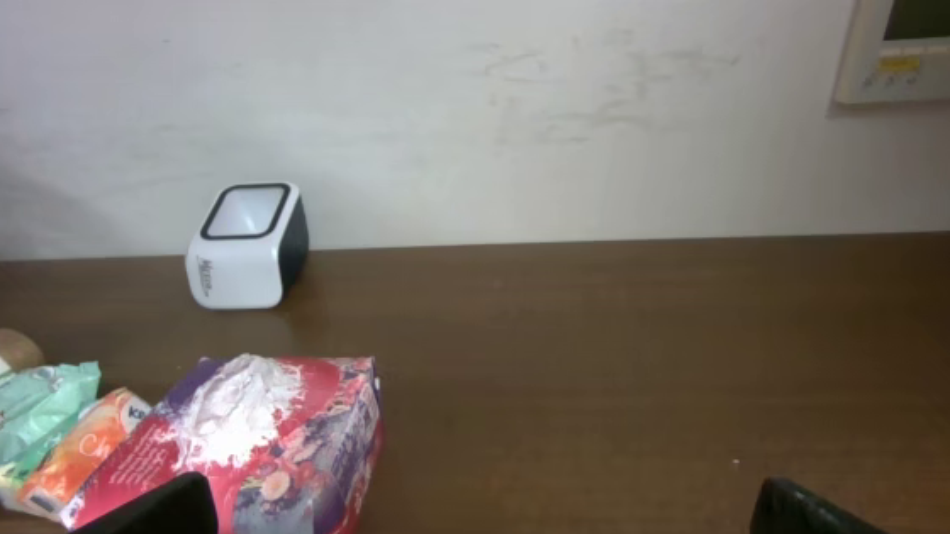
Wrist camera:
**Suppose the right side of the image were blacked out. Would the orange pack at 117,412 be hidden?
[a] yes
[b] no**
b

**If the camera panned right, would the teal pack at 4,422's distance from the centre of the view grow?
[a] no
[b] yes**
b

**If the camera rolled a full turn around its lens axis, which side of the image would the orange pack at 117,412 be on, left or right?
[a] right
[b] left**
b

